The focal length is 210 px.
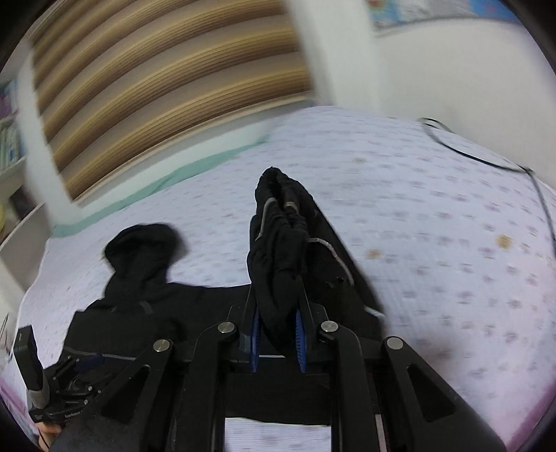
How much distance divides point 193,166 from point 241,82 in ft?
1.383

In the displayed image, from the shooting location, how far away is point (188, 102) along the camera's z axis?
0.704m

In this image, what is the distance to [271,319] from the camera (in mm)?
88

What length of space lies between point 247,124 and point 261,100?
0.404 feet

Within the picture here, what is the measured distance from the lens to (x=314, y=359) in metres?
0.063

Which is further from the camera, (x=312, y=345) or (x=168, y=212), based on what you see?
(x=168, y=212)

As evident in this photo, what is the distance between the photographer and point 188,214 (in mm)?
619

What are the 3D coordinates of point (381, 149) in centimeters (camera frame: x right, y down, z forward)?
(21.3, -17.8, 38.0)

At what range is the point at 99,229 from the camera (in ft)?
2.615

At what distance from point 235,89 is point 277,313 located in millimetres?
906

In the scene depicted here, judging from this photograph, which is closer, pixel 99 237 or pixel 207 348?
pixel 207 348

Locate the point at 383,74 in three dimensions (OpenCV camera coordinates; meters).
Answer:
(0.375, -0.571, 0.530)

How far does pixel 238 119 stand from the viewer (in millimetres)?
812

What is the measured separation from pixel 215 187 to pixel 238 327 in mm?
665

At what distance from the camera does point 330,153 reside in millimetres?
484

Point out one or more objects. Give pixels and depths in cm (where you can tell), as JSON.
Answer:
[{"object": "striped wooden headboard", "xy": [166, 86], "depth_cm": 63.6}, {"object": "thin black cable", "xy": [486, 162]}]

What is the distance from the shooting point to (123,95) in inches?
23.50

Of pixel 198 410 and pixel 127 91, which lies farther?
pixel 127 91
